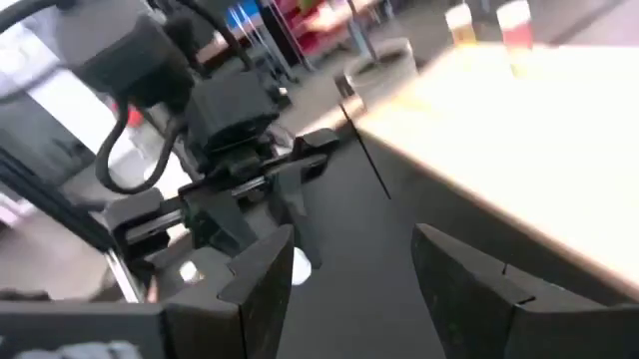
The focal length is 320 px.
<question>I need to center on the white round cap at x=457, y=15. Shift left or right? Reply in plain English.</question>
<answer>Should be right.</answer>
<question>In the gripper's frame of reference, is the white round cap at x=457, y=15 up or down from the jaws' axis, and how much (metres)? Reply in plain English.</question>
<answer>A correction of 0.107 m up.</answer>
<question>In this picture, how far from the camera is the white round cap at x=457, y=15 (metres)? Reply in plain English.</question>
<answer>0.382 m.</answer>
